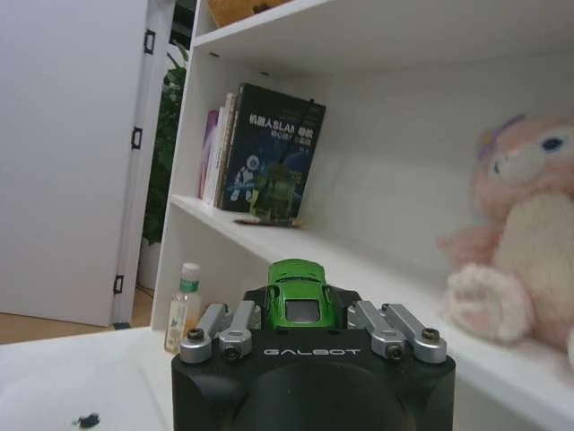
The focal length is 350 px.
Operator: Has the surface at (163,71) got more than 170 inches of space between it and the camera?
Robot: No.
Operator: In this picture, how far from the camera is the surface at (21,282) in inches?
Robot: About 81.0 inches.
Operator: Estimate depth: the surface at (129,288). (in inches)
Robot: About 90.1 inches.
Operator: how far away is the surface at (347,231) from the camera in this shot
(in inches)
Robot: About 27.5 inches.
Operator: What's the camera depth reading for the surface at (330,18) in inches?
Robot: About 18.8 inches.
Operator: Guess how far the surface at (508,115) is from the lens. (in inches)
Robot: About 18.9 inches.
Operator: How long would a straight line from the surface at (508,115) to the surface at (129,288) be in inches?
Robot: About 91.3 inches.
